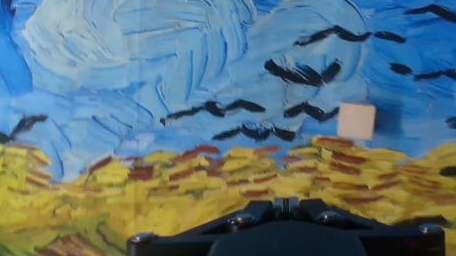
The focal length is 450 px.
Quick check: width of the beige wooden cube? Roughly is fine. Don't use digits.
Three centimetres

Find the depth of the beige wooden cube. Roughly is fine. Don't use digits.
Thirty-nine centimetres

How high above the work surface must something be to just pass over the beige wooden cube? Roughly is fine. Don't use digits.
Three centimetres

